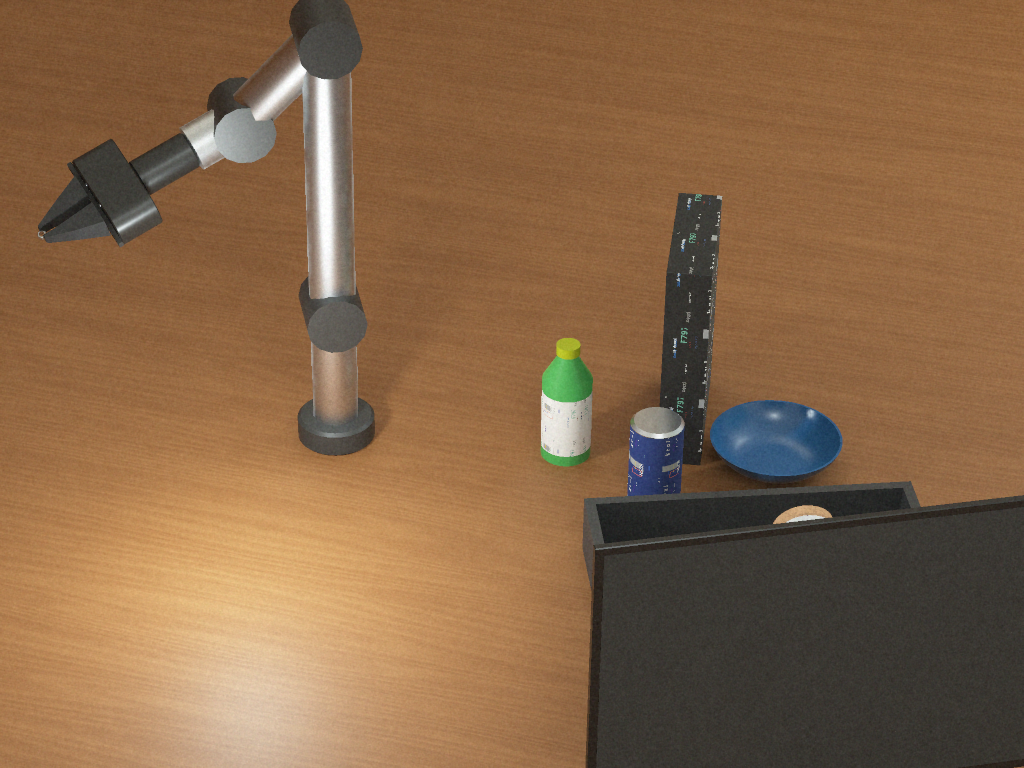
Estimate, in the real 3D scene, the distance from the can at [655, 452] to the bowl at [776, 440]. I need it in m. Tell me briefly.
Around 0.25 m.
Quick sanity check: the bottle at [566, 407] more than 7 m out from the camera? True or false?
false
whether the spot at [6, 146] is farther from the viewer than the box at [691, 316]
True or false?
true
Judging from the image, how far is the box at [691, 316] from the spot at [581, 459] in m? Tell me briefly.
0.25 m
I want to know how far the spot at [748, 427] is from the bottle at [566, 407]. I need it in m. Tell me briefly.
Close to 0.26 m.
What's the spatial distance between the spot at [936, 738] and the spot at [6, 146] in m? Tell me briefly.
That's roughly 1.94 m.
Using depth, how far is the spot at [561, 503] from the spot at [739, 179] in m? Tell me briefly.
Estimated: 0.87 m.
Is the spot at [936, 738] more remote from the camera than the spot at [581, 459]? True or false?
false
